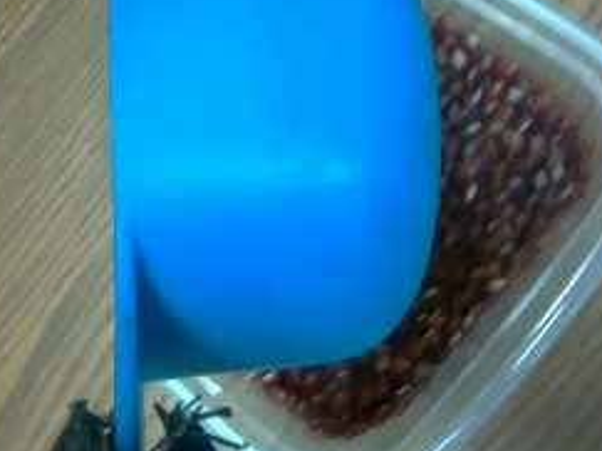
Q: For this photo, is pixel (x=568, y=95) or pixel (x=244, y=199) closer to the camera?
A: pixel (x=244, y=199)
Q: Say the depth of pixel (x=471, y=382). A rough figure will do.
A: 24 centimetres
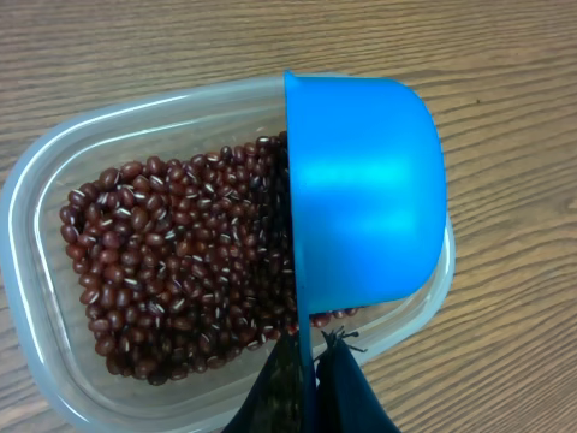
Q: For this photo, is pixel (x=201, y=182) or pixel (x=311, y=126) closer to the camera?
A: pixel (x=311, y=126)
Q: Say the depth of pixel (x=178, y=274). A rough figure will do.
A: 16 centimetres
